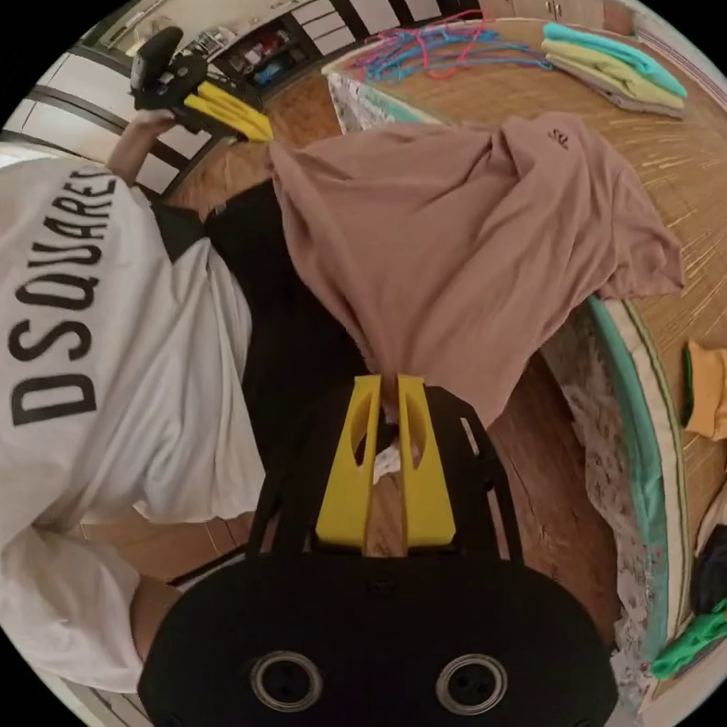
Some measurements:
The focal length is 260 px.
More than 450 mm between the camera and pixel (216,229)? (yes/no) No.
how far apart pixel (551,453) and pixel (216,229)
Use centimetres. ~90.0 cm.
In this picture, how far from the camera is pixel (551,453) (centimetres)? ~59.7 cm.
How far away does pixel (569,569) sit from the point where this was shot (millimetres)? ~504 mm.
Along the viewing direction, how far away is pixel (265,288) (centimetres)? ~25.5 cm.
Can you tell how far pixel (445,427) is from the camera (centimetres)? ~8.5 cm.
